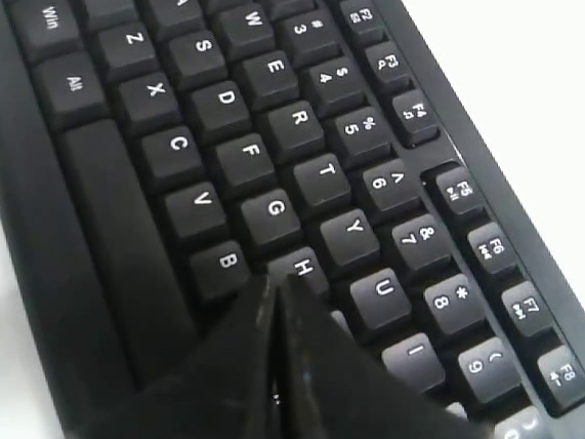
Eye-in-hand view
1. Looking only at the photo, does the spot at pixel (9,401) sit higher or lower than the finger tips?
lower
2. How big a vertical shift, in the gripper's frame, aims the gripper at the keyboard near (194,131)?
up by 3.9 centimetres
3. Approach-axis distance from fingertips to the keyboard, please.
4.7 centimetres
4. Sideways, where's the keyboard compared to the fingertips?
left by 2.4 centimetres
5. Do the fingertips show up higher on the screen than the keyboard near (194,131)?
no
